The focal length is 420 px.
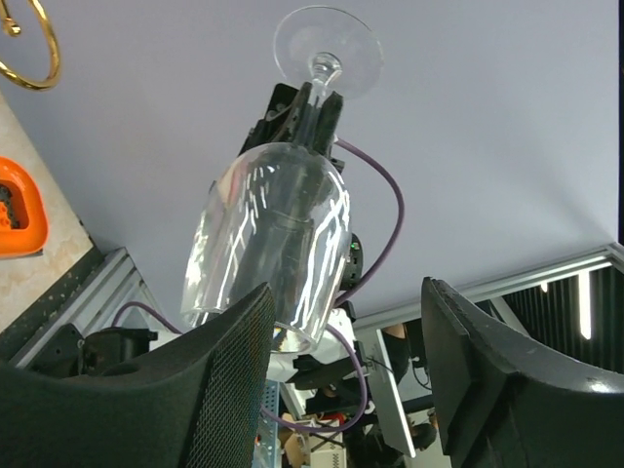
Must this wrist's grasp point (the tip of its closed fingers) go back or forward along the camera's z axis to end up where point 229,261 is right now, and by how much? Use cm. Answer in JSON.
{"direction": "forward", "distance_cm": 2.8}

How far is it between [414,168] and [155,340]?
493mm

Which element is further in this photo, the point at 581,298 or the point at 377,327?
the point at 581,298

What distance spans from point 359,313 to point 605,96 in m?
0.605

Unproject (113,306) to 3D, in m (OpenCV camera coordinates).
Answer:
(-0.332, 0.122, 0.741)

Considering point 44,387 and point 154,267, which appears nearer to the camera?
point 44,387

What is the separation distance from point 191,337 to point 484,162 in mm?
731

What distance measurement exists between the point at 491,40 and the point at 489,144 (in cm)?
17.0

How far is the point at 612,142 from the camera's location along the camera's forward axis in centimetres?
70.4

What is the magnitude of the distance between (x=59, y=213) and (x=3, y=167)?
0.129 meters

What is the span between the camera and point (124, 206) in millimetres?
789

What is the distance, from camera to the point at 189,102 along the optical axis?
2.329ft

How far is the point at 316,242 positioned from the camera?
18.3 cm

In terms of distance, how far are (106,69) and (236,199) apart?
2.064 feet

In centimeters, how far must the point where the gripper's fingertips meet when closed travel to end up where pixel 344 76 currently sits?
16.1

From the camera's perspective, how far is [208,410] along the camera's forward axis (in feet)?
0.259

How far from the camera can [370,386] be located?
3.657ft

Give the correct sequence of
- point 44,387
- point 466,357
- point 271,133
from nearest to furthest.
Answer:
point 44,387 → point 466,357 → point 271,133

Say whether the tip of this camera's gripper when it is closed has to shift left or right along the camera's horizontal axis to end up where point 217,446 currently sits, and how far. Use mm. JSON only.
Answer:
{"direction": "left", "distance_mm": 33}

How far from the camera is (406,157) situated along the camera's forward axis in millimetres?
731

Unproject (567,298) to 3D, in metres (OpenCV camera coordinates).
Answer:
(2.232, 0.566, 3.458)

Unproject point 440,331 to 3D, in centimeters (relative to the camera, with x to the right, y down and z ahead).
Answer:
(3.5, 2.6, 11.2)

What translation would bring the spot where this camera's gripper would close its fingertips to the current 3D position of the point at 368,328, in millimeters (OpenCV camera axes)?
(103, 176, 719)

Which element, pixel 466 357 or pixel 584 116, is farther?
pixel 584 116

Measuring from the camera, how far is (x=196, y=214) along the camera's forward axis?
0.794m

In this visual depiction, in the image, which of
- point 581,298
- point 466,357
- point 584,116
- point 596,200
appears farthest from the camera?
point 581,298

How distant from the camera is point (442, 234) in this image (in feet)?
2.606
